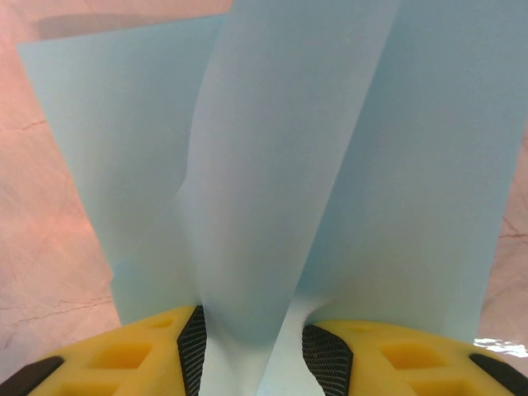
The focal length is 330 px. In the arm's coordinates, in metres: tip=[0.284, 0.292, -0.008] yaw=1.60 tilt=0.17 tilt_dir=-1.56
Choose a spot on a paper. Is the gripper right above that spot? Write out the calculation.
Paper: pixel (385, 220)
Where the gripper would land: (265, 321)
Gap right in the image: about 0.027 m
Gap up in the image: about 0.037 m
Image right, in the arm's axes = (cos(yaw), sin(yaw)) = (cos(1.60), sin(1.60)) = (-0.029, 1.000)
Image up, in the arm's axes = (-sin(yaw), cos(yaw)) = (-1.000, -0.029)
Move = gap right * image right + gap up * image up = 0.027 * (-0.029, 1.000) + 0.037 * (-1.000, -0.029) = (-0.038, 0.026) m
New position = tip + move = (0.284, 0.292) + (-0.038, 0.026) = (0.246, 0.318) m
Distance to move = sqrt((-0.038)^2 + 0.026^2) = 0.046 m
Lined up (within 0.02 m)? 0.046 >= 0.02, so no
